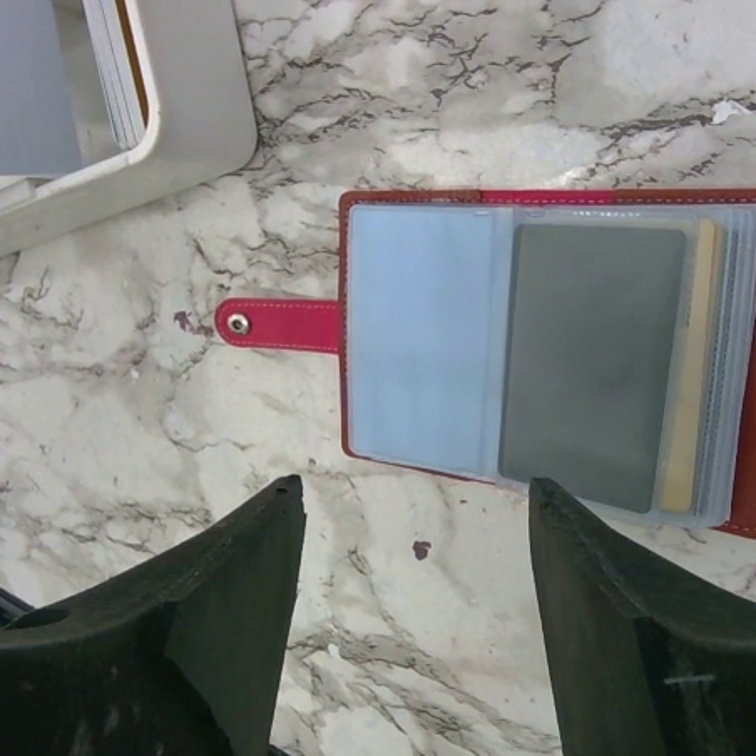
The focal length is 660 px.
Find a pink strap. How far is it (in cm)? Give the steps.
Position in the image: (295, 325)
Endpoints: (278, 349), (279, 300)
Size in pixels = √((279 - 278)² + (349 - 300)²) = 49 px
Actual size ≈ 2.0 cm
Distance = focal length · actual size / size in pixels = 660 · 2.0 / 49 = 26.9 cm
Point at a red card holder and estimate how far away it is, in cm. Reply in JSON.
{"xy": [246, 321], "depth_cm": 26.8}
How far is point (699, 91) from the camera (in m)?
0.19
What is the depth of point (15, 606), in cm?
42.3
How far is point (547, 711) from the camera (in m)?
0.26
